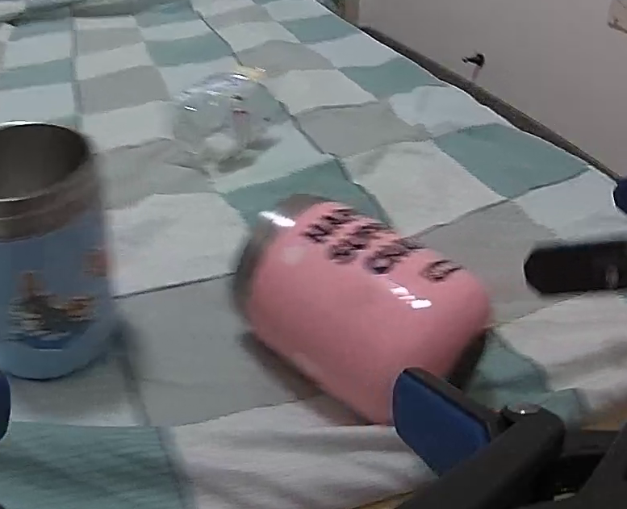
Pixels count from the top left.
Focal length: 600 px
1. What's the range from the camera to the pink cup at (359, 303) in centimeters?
about 25 centimeters
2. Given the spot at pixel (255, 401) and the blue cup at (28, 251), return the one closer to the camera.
the blue cup at (28, 251)
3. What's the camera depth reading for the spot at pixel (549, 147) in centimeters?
about 52 centimeters
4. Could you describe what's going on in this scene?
A pink cup with dark lettering is tipped on its side on a green, grey and white checkered cloth, close to the dark and blue parts of a gripper. A blue cup with a picture on it stands upright to the left, and a clear plastic item lies behind them. A pale wall is visible in the background.
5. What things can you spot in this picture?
Pink cup, blue cup, clear plastic item, checkered cloth, gripper parts, wall
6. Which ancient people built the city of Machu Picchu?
The Inca
